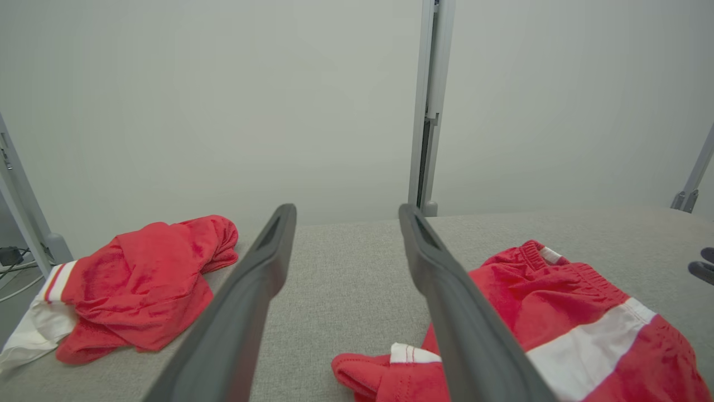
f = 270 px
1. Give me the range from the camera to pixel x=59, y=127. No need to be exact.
It's roughly 0.59 metres from the lens.
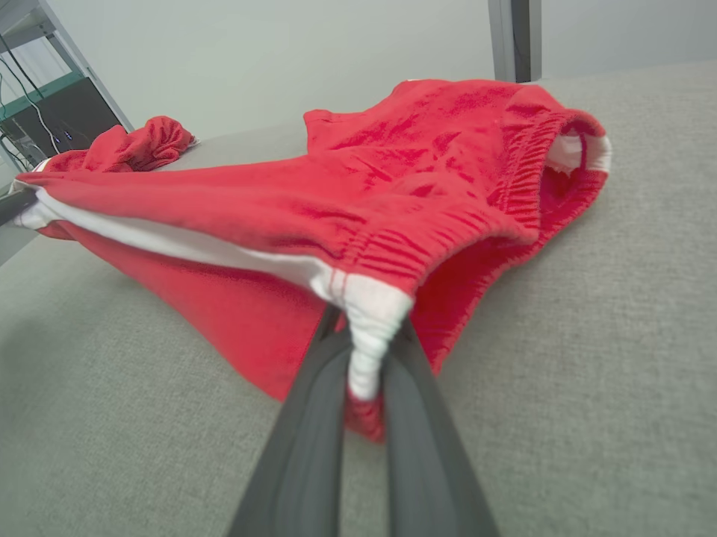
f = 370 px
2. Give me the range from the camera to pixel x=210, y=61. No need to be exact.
It's roughly 0.81 metres from the lens.
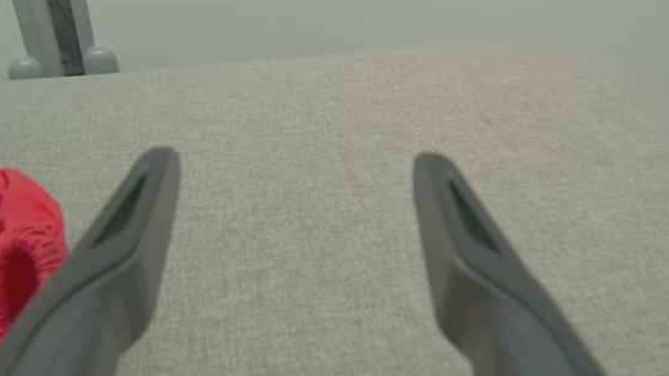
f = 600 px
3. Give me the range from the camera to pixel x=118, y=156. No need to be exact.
It's roughly 0.29 metres from the lens.
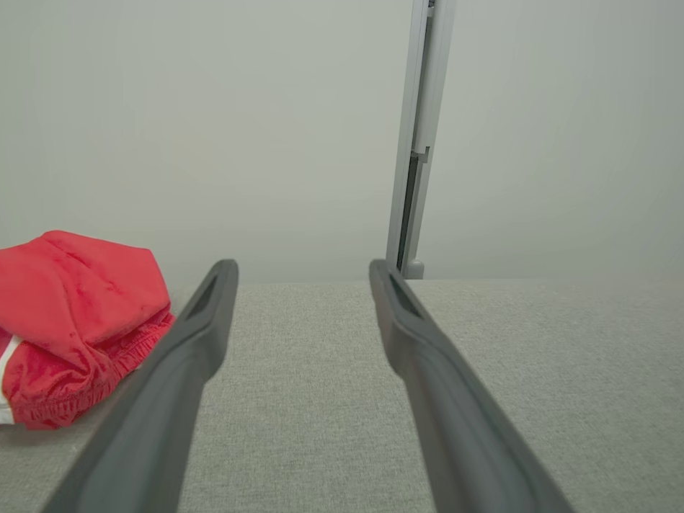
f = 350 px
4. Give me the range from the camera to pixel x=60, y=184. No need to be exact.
It's roughly 0.62 metres from the lens.
